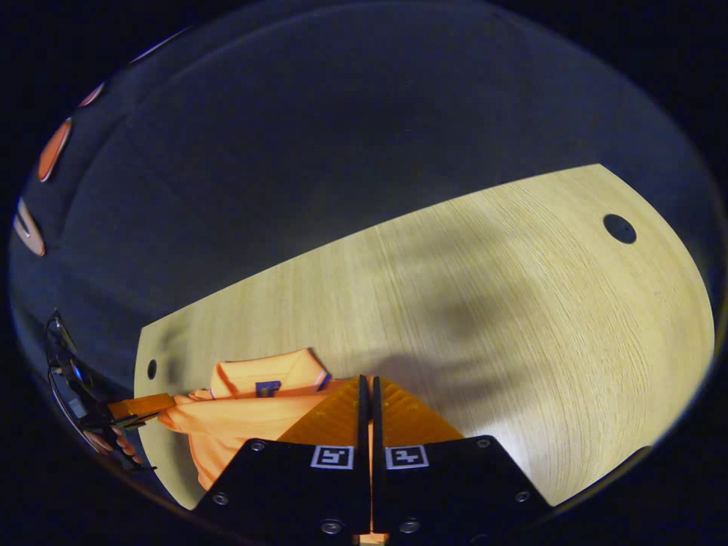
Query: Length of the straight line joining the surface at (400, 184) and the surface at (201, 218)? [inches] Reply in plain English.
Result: Between the surface at (400, 184) and the surface at (201, 218), the distance is 8.6 inches.
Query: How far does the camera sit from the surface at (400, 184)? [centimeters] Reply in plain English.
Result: Looking through the camera, the surface at (400, 184) is about 23.6 centimeters away.
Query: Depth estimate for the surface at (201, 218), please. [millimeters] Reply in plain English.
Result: The distance from the camera to the surface at (201, 218) is 214 millimeters.
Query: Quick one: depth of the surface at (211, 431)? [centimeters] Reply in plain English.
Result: In camera coordinates, the surface at (211, 431) has a depth of 18.9 centimeters.
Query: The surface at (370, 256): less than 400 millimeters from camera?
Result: yes
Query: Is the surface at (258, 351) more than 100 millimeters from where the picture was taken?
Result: yes
